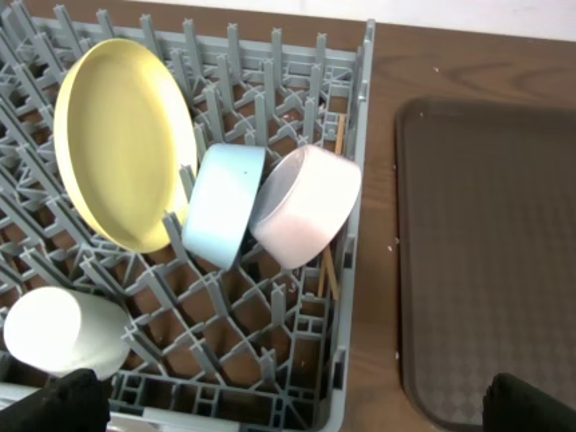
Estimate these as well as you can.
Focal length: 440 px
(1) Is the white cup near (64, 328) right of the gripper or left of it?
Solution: Left
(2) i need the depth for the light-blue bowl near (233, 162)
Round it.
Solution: 36 cm
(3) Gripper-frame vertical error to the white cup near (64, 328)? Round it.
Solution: 13 cm down
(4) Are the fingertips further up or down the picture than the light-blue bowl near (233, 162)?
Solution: Down
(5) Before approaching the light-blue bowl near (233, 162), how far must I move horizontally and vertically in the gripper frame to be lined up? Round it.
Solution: 5 cm to the left, 3 cm down
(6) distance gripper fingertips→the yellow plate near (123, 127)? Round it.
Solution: 36 cm
